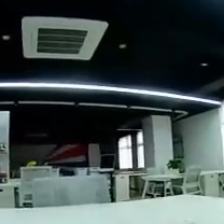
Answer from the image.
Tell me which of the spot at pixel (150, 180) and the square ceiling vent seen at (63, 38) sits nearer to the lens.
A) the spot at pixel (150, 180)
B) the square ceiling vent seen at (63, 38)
B)
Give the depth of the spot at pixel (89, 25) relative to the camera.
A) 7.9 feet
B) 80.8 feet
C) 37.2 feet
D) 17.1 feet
A)
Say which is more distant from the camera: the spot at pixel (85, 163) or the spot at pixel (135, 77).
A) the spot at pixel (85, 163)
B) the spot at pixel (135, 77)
A)
